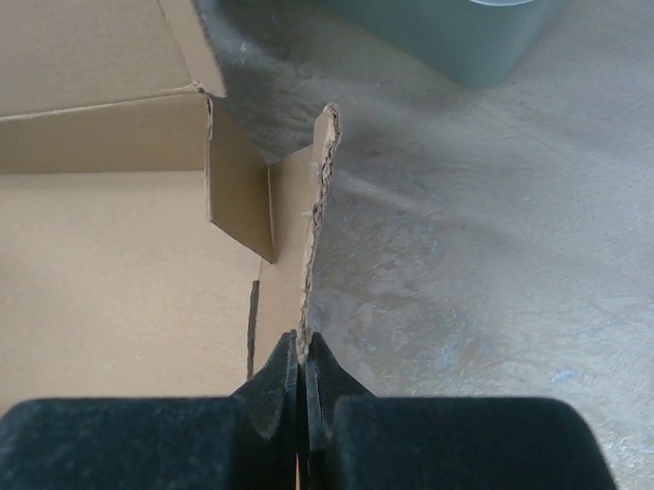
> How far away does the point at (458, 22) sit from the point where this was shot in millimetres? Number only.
168
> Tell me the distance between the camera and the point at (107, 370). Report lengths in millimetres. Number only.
271
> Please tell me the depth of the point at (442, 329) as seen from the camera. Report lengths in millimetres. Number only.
235
